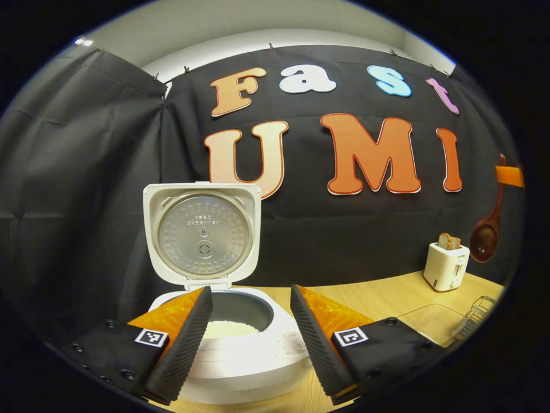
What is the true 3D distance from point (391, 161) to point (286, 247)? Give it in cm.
Just about 50.5 cm.
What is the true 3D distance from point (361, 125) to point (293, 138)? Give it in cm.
Just about 25.5 cm.
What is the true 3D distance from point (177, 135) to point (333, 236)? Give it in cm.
Just about 89.7 cm.
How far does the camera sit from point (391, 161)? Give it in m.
Estimated at 0.509 m.
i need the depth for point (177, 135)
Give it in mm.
Depth: 783 mm.
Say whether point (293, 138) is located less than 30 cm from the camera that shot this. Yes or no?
No
